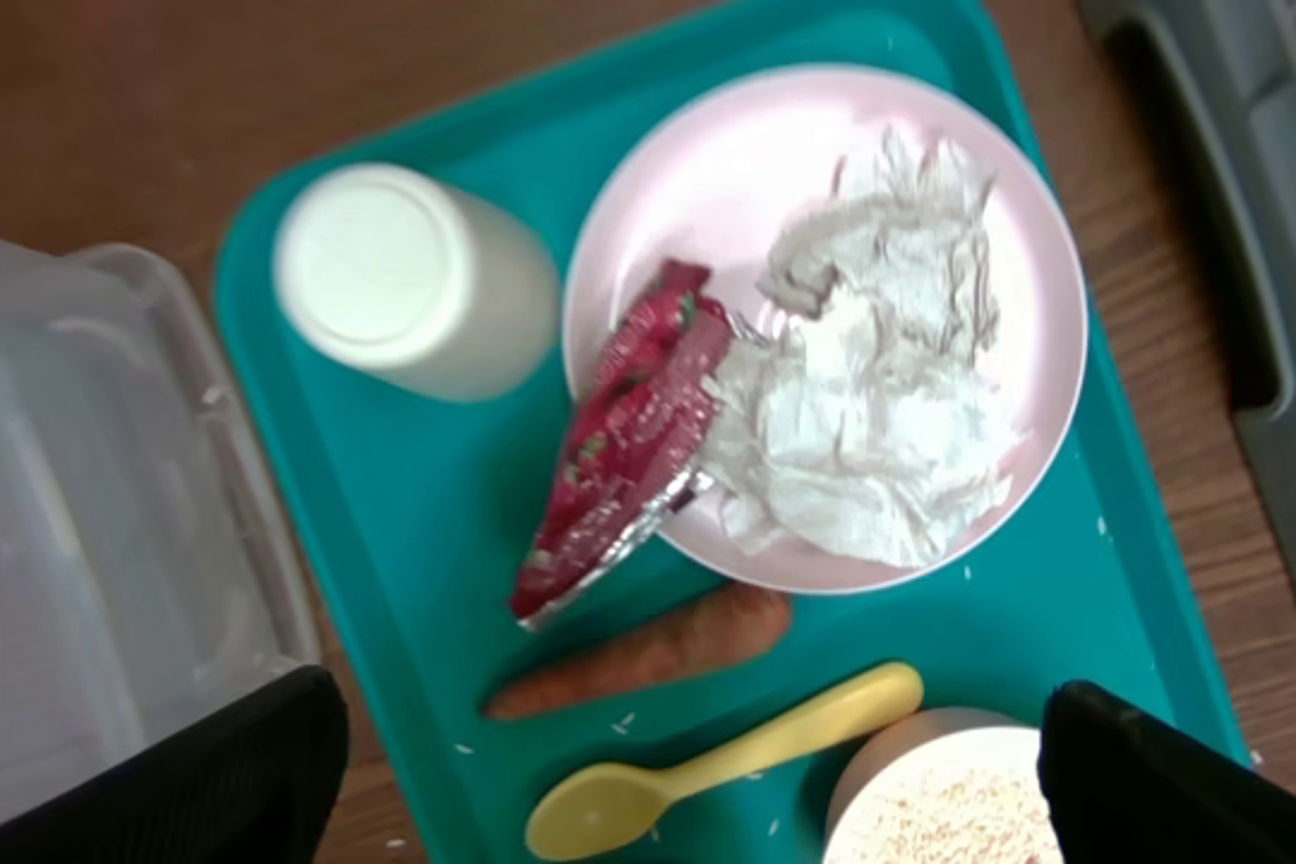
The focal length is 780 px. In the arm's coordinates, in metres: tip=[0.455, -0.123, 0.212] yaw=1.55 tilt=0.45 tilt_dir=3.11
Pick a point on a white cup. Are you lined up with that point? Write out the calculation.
White cup: at (418, 286)
Going straight down, the gripper lands at: (690, 526)
Gap right in the picture: about -0.077 m
Gap up in the picture: about 0.072 m
Picture right, in the arm's axes = (cos(yaw), sin(yaw)) = (cos(1.55), sin(1.55)) = (0.021, 1.000)
Picture up, in the arm's axes = (-sin(yaw), cos(yaw)) = (-1.000, 0.021)
Move = gap right * picture right + gap up * picture up = -0.077 * (0.021, 1.000) + 0.072 * (-1.000, 0.021) = (-0.074, -0.075) m
Goal = tip + move = (0.455, -0.123) + (-0.074, -0.075) = (0.381, -0.198) m
Length of the move = sqrt((-0.074)^2 + (-0.075)^2) = 0.105 m
Lined up (within 0.02 m)? 0.105 >= 0.02, so no
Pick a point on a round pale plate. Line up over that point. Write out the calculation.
Round pale plate: at (728, 169)
Going straight down, the gripper lands at: (690, 526)
Gap right in the picture: about 0.012 m
Gap up in the picture: about 0.130 m
Picture right, in the arm's axes = (cos(yaw), sin(yaw)) = (cos(1.55), sin(1.55)) = (0.021, 1.000)
Picture up, in the arm's axes = (-sin(yaw), cos(yaw)) = (-1.000, 0.021)
Move = gap right * picture right + gap up * picture up = 0.012 * (0.021, 1.000) + 0.130 * (-1.000, 0.021) = (-0.130, 0.015) m
Goal = tip + move = (0.455, -0.123) + (-0.130, 0.015) = (0.325, -0.108) m
Length of the move = sqrt((-0.130)^2 + 0.015^2) = 0.131 m
Lined up already (within 0.02 m)? 0.131 >= 0.02, so no
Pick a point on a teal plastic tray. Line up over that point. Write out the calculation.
Teal plastic tray: at (414, 476)
Going straight down, the gripper lands at: (690, 526)
Gap right in the picture: about -0.107 m
Gap up in the picture: about 0.015 m
Picture right, in the arm's axes = (cos(yaw), sin(yaw)) = (cos(1.55), sin(1.55)) = (0.021, 1.000)
Picture up, in the arm's axes = (-sin(yaw), cos(yaw)) = (-1.000, 0.021)
Move = gap right * picture right + gap up * picture up = -0.107 * (0.021, 1.000) + 0.015 * (-1.000, 0.021) = (-0.017, -0.107) m
Goal = tip + move = (0.455, -0.123) + (-0.017, -0.107) = (0.438, -0.230) m
Length of the move = sqrt((-0.017)^2 + (-0.107)^2) = 0.108 m
Lined up already (within 0.02 m)? 0.108 >= 0.02, so no
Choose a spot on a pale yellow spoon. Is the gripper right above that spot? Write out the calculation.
Pale yellow spoon: at (606, 805)
Going straight down, the gripper lands at: (690, 526)
Gap right in the picture: about -0.031 m
Gap up in the picture: about -0.109 m
Picture right, in the arm's axes = (cos(yaw), sin(yaw)) = (cos(1.55), sin(1.55)) = (0.021, 1.000)
Picture up, in the arm's axes = (-sin(yaw), cos(yaw)) = (-1.000, 0.021)
Move = gap right * picture right + gap up * picture up = -0.031 * (0.021, 1.000) + (-0.109) * (-1.000, 0.021) = (0.108, -0.033) m
Goal = tip + move = (0.455, -0.123) + (0.108, -0.033) = (0.563, -0.156) m
Length of the move = sqrt(0.108^2 + (-0.033)^2) = 0.113 m
Lined up (within 0.02 m)? 0.113 >= 0.02, so no
